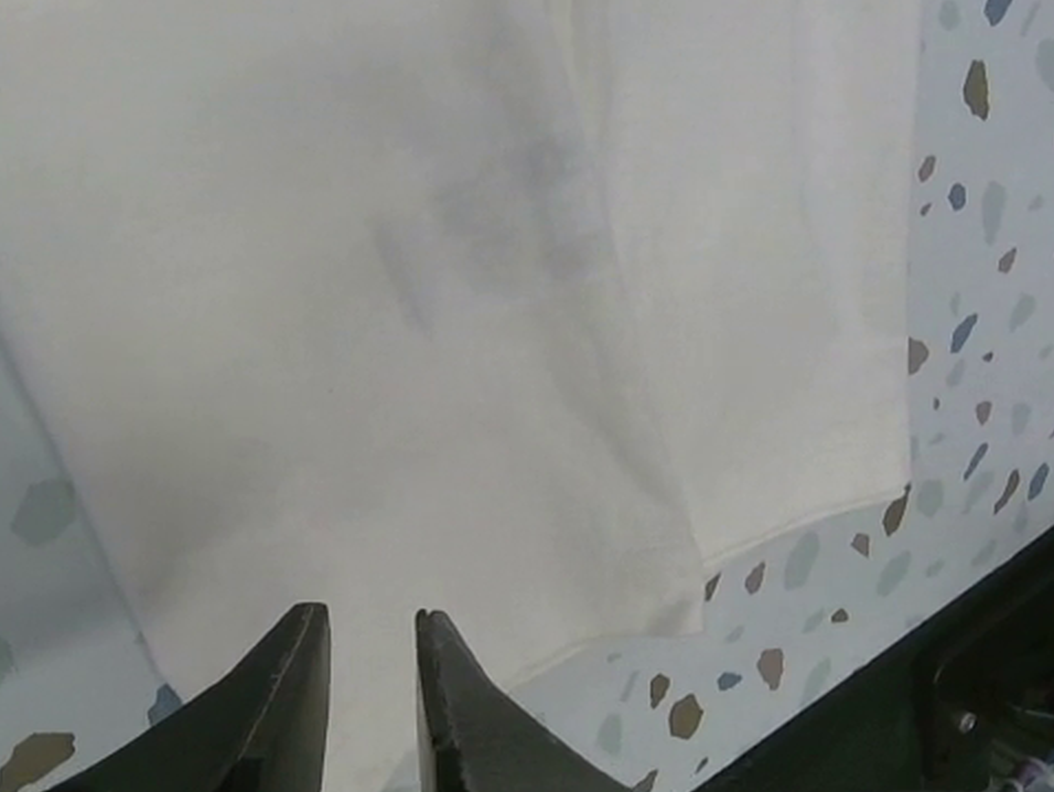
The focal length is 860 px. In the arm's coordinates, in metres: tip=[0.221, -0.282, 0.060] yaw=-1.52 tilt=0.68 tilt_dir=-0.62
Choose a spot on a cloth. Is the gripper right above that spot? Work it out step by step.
Cloth: at (267, 195)
Spot straight below the gripper: (273, 520)
Offset right in the image ≈ 0.002 m
Offset up in the image ≈ 0.069 m
Image right, in the arm's axes = (cos(yaw), sin(yaw)) = (cos(-1.52), sin(-1.52)) = (0.051, -0.999)
Image up, in the arm's axes = (-sin(yaw), cos(yaw)) = (0.999, 0.051)
Move = offset right × image right + offset up × image up = 0.002 × (0.051, -0.999) + 0.069 × (0.999, 0.051) = (0.069, 0.002) m
New position = tip + move = (0.221, -0.282) + (0.069, 0.002) = (0.290, -0.280) m
Distance to move = √(0.069² + 0.002²) = 0.069 m
Lined up (within 0.02 m)? 0.069 ≥ 0.02, so no
